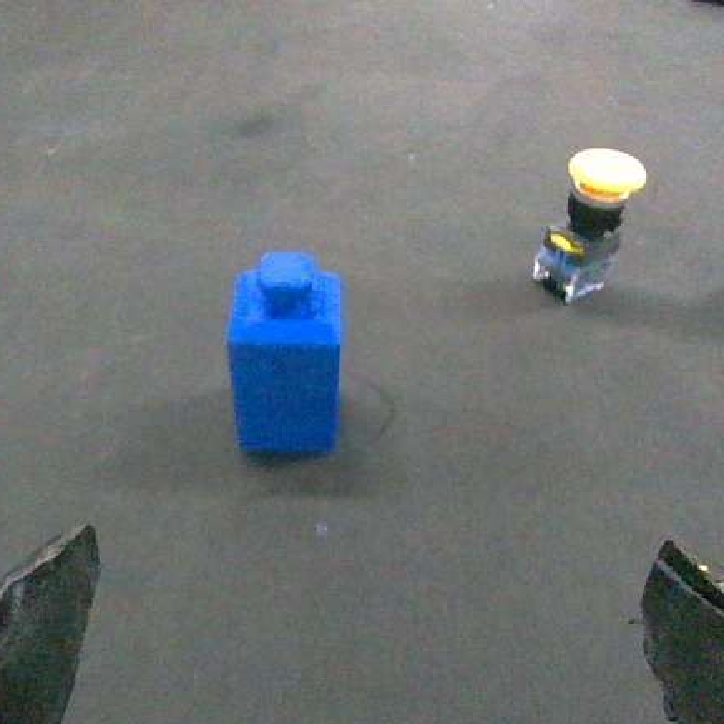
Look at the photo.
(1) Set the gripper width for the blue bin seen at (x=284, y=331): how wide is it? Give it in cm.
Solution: 4.5 cm
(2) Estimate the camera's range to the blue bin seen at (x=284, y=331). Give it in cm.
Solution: 27.2 cm
